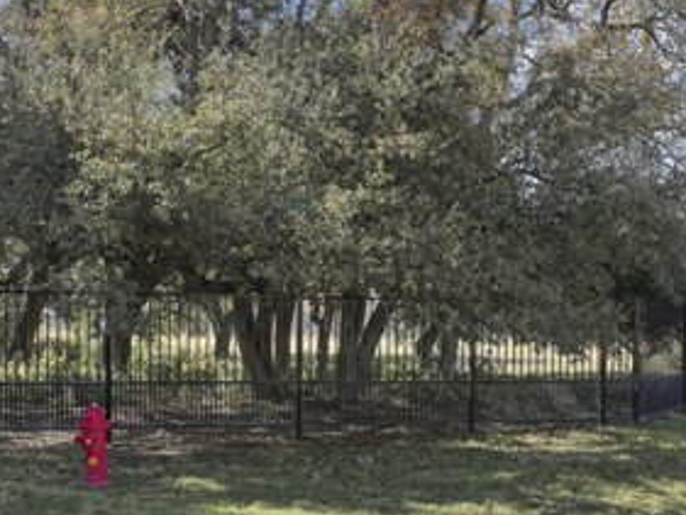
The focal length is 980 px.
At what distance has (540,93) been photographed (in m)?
15.1

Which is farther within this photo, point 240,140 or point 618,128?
point 618,128

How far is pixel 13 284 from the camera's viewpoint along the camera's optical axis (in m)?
14.8

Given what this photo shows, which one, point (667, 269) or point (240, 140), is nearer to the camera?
point (240, 140)

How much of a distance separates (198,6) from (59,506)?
10714mm

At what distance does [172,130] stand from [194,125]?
0.87 feet

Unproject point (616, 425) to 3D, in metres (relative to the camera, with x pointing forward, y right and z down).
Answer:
(14.52, 4.16, 2.56)

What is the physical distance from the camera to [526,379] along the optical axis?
1385 centimetres

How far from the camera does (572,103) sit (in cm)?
1473

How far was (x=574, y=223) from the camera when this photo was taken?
1436 cm

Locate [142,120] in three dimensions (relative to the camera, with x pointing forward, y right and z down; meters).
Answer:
(12.48, -2.41, -1.65)

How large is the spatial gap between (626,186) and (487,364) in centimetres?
337

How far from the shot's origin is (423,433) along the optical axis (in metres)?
13.5

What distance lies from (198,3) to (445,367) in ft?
25.5

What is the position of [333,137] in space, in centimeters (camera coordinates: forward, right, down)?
(1330, -11, -158)

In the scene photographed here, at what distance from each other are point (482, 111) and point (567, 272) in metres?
2.77

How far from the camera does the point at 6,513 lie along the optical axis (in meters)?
8.39

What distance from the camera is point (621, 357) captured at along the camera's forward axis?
48.1 ft

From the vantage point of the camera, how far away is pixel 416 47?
14757mm

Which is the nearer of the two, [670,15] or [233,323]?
[233,323]

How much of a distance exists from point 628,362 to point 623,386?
0.39 metres

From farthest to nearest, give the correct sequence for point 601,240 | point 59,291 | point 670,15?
point 670,15 > point 601,240 > point 59,291

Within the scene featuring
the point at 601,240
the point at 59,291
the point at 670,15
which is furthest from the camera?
the point at 670,15
